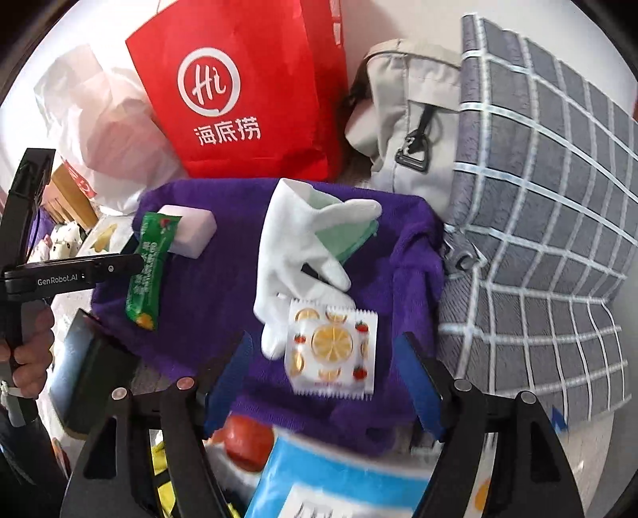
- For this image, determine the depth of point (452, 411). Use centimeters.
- about 6.1 centimeters
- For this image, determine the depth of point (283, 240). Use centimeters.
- about 16.1 centimeters
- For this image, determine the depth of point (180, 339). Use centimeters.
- about 19.5 centimeters
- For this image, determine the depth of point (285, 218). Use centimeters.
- about 15.0 centimeters
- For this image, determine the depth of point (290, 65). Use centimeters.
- about 15.5 centimeters
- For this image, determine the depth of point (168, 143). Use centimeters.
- about 28.7 centimeters
